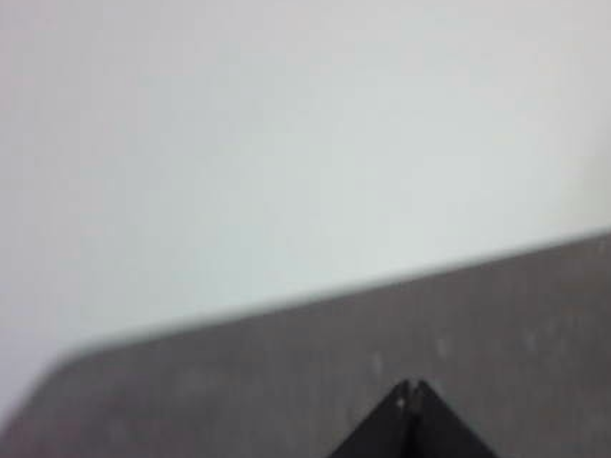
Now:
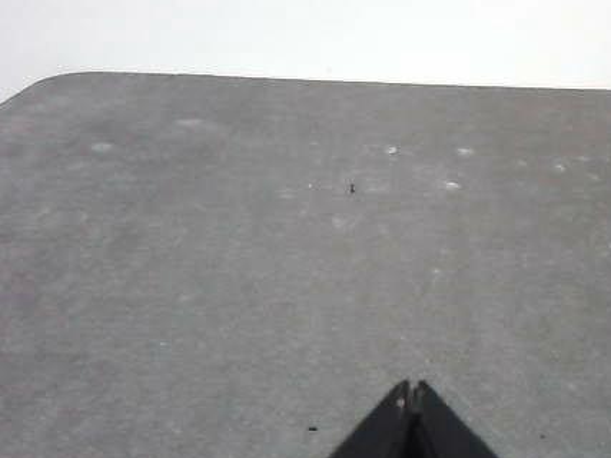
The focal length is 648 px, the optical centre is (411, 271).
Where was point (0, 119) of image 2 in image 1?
[22, 423]
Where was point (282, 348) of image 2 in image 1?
out of view
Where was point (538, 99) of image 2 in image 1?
[498, 269]
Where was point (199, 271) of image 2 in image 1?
out of view
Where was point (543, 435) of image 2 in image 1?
out of view
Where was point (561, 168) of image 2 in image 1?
[532, 344]
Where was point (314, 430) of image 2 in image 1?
out of view
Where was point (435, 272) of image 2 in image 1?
out of view
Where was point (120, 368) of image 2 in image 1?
out of view
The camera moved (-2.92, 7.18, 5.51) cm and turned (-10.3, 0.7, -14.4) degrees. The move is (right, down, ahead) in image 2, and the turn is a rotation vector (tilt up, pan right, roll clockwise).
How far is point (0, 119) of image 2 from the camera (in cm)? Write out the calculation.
Match in image 1: (22, 423)
Lens distortion: small
With the camera's turn undone = (22, 423) rotated by (10.3, -0.7, 14.4) degrees = (5, 205)
Shift in y = 205 − 119 = 86 px
Pixels from centre = 205 − 271 = -66 px
Depth = (focal length × move down − pixels from centre × move ahead) / shift = (648 × 7.18 − (-66) × 5.51) / 86 = (4652.64 − (-363.66)) / 86 = 5016.3 / 86 = 58.3 cm
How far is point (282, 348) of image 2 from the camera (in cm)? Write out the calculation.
Match in image 1: out of view, so can't triangulate
Depth by eye ≈ 32.9 cm
